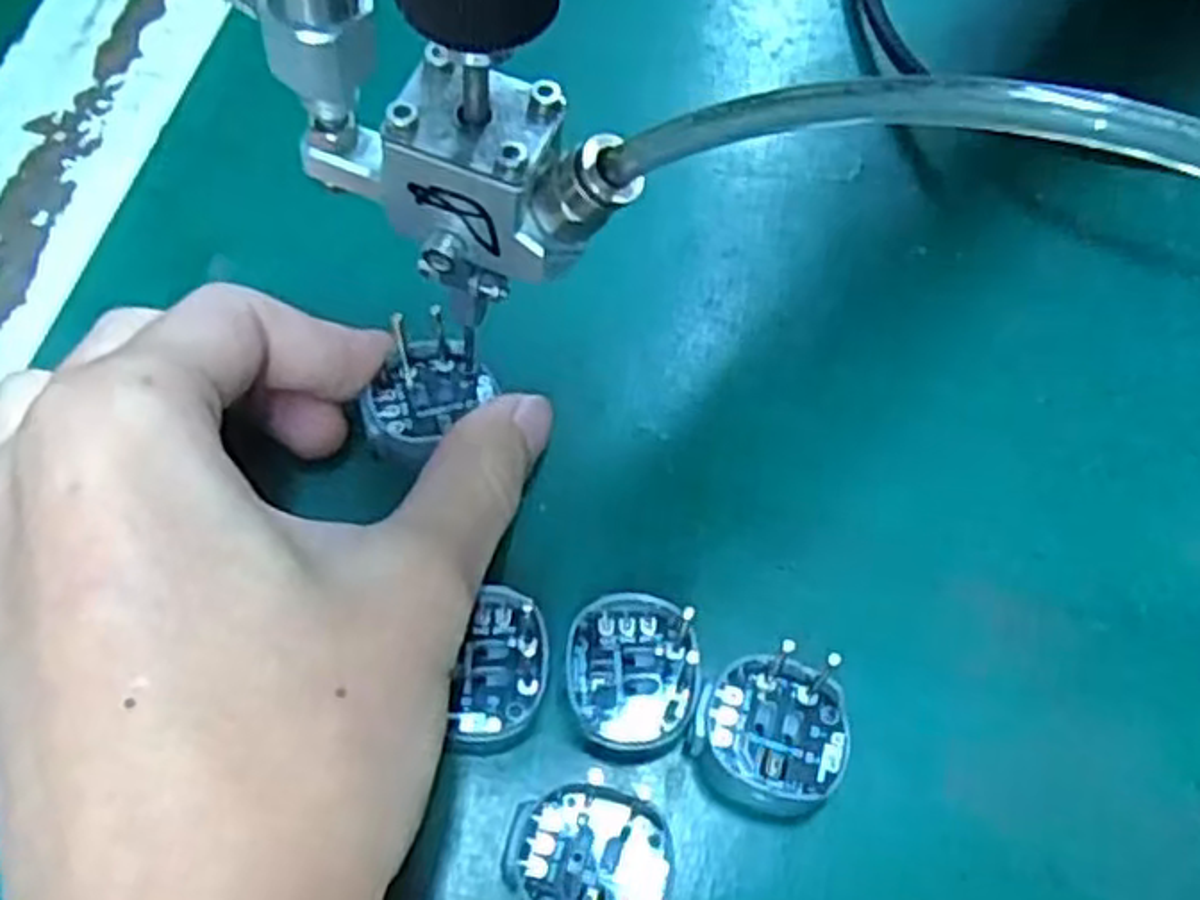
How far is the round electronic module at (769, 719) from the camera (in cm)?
20.5
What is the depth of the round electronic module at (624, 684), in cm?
20.6
